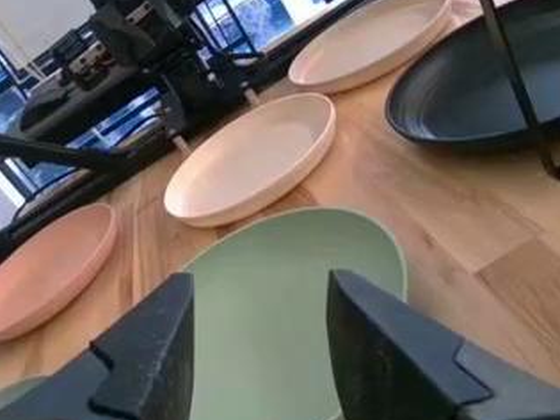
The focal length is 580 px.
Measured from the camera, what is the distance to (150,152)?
0.743m

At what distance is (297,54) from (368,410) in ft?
2.280

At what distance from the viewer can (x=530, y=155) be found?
0.377m

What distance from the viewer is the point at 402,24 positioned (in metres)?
0.663

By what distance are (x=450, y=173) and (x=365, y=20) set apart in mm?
371

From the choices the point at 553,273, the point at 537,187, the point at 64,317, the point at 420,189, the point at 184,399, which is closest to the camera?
the point at 184,399

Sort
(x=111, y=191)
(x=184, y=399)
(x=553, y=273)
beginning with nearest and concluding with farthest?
(x=184, y=399)
(x=553, y=273)
(x=111, y=191)

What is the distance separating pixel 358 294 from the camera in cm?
9.5

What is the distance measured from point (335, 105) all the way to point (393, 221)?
223 mm

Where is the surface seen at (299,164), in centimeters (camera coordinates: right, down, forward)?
(1.4, -3.8, 48.5)

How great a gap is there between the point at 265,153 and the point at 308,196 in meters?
0.118

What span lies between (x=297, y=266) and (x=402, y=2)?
422 millimetres

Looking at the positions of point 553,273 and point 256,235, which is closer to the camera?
point 553,273

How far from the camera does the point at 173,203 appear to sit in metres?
0.561

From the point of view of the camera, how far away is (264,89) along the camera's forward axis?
2.424ft

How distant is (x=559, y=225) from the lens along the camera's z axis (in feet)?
1.057

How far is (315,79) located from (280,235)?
301 millimetres

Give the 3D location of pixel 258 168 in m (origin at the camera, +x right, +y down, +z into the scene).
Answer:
(-0.022, -0.040, 0.558)

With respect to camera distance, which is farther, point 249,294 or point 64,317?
point 64,317

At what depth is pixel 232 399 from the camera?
13.26 inches

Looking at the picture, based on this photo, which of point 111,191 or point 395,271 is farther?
point 111,191

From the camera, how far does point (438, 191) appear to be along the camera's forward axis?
39.5cm

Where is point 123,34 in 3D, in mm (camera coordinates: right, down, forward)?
(-150, -167, 533)
